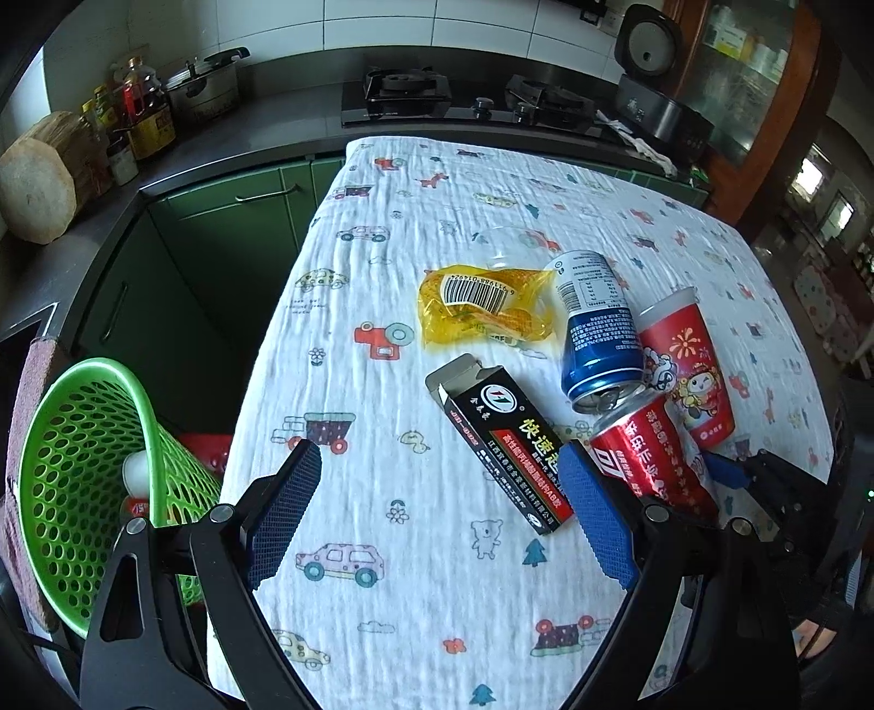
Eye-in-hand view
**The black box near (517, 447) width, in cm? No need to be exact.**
Around 5 centimetres across.

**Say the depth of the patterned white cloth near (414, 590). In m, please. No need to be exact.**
Maybe 0.16 metres.

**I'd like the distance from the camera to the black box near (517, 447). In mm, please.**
The camera is 199 millimetres from the black box near (517, 447).

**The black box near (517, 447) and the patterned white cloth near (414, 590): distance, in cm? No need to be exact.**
I'd say 11 centimetres.

